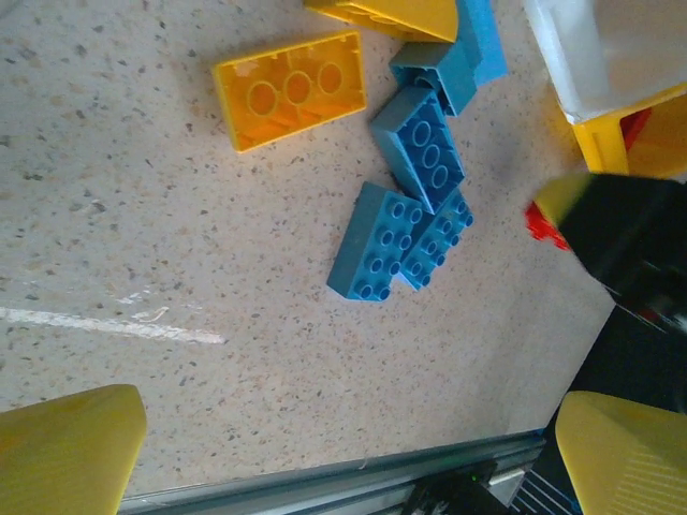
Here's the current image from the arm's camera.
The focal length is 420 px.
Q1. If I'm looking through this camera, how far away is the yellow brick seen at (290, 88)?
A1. 16.2 centimeters

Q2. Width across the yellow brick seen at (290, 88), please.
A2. 3.1 centimeters

